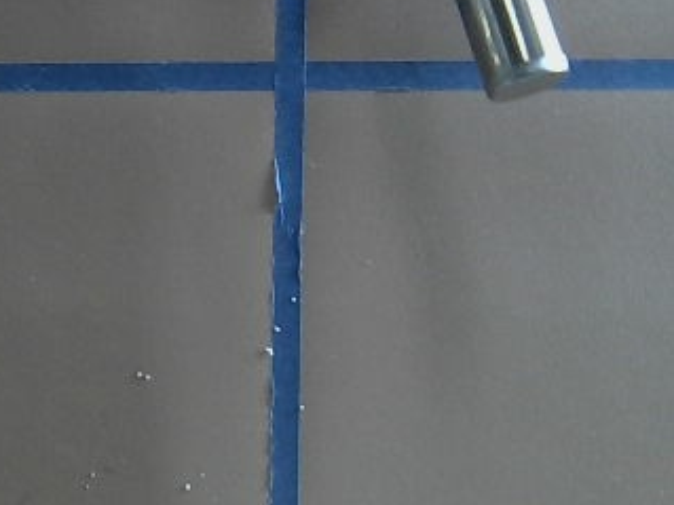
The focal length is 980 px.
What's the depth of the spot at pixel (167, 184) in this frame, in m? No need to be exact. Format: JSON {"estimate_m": 0.34}
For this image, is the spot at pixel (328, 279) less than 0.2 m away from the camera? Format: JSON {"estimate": false}
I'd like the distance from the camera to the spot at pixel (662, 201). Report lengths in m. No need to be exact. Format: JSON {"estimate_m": 0.35}
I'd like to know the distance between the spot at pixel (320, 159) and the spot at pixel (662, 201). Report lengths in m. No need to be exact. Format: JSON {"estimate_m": 0.12}
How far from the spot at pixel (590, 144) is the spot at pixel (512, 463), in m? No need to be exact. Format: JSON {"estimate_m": 0.11}
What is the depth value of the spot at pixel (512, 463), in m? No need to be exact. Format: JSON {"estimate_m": 0.35}
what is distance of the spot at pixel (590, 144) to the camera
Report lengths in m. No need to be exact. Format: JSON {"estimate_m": 0.35}
